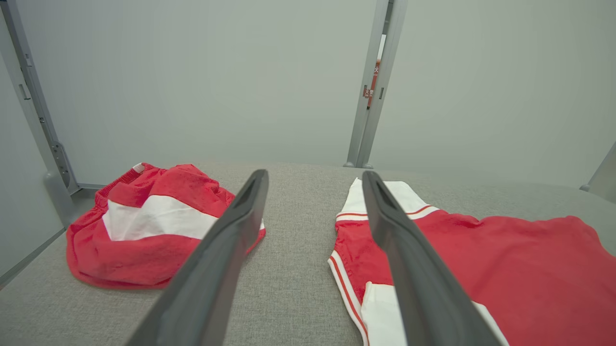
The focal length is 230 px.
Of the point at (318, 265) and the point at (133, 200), the point at (133, 200) is higher.
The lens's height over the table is 22.1 cm.
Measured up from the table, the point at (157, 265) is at 3.8 cm.
